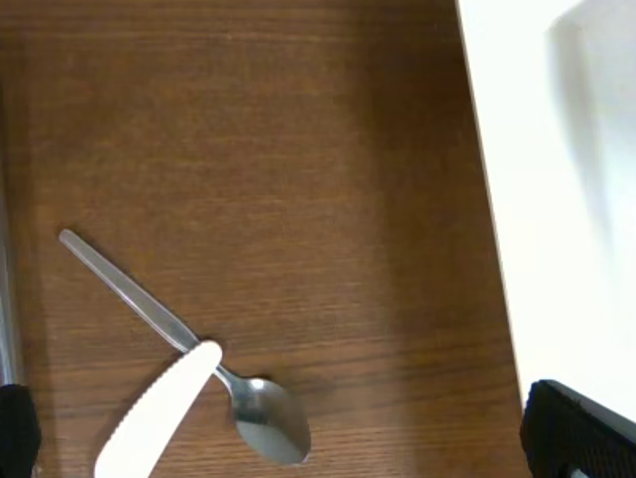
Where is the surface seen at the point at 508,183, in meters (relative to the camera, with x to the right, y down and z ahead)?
(0.073, -0.022, 0.204)

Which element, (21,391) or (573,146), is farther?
(573,146)

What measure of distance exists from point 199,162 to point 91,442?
0.13m

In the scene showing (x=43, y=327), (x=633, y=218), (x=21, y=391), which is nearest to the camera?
(x=21, y=391)

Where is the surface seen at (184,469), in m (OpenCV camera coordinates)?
(-0.057, 0.099, 0.219)

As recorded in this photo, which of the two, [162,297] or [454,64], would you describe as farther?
[454,64]

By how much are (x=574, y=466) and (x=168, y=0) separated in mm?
236

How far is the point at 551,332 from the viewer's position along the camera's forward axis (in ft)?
0.80

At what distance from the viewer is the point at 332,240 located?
23.4cm

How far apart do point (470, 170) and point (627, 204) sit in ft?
0.23

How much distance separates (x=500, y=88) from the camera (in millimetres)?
244

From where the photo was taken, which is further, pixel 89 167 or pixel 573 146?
pixel 573 146

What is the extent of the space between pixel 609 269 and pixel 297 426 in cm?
16.0

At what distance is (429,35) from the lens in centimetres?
24.8

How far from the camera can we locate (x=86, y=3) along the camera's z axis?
0.747ft

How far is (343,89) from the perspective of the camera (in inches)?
9.46

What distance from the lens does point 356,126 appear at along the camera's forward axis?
0.786 feet

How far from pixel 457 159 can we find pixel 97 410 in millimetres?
196

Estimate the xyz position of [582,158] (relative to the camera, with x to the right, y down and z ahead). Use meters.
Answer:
(0.124, -0.038, 0.248)

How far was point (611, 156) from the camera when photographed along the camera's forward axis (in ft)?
0.80

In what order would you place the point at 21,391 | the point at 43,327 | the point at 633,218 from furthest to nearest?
1. the point at 633,218
2. the point at 43,327
3. the point at 21,391

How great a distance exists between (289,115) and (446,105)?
7.5 centimetres

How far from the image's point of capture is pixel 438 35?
0.814ft
